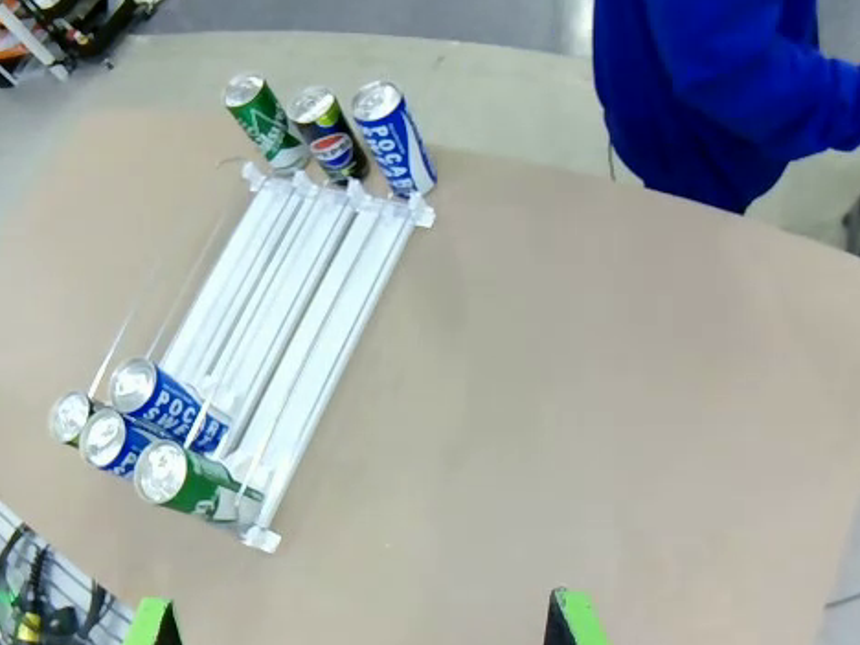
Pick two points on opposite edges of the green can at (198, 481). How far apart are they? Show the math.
Real span ≈ 4.7 cm
Edge pixels: (189, 511), (207, 457)
Span in the image = √((207 − 189)² + (511 − 457)²) = 57 px
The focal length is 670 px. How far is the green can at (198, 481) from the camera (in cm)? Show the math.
Distance = focal length × real span ÷ span in the image = 670 × 4.7 ÷ 57 = 55.2 cm
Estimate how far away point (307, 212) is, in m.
0.727
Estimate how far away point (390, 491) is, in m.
0.593
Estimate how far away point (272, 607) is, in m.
0.593
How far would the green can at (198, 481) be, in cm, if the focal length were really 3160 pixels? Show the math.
Distance = focal length × real span ÷ span in the image = 3160 × 4.7 ÷ 57 = 260.6 cm
